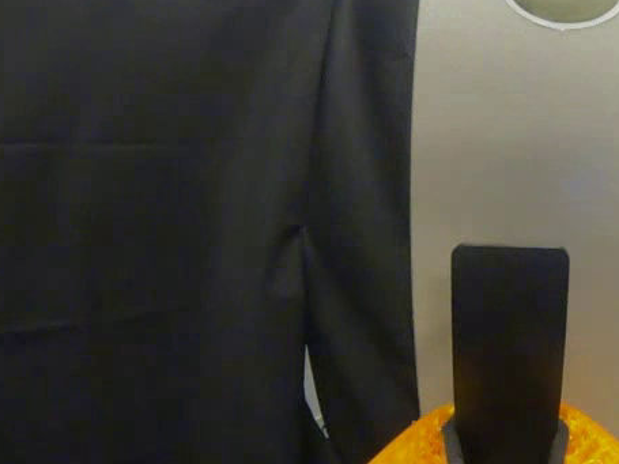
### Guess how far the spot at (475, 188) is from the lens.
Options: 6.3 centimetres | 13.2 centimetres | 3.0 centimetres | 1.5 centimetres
13.2 centimetres

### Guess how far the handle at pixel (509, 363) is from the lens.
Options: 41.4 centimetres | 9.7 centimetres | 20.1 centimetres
9.7 centimetres

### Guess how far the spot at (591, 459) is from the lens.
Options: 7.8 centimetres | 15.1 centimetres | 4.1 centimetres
7.8 centimetres

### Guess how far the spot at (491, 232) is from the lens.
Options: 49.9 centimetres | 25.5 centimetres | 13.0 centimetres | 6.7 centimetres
13.0 centimetres

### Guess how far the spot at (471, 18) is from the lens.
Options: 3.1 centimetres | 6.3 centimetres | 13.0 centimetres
13.0 centimetres

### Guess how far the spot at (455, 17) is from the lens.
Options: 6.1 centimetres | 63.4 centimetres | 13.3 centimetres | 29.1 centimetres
13.3 centimetres

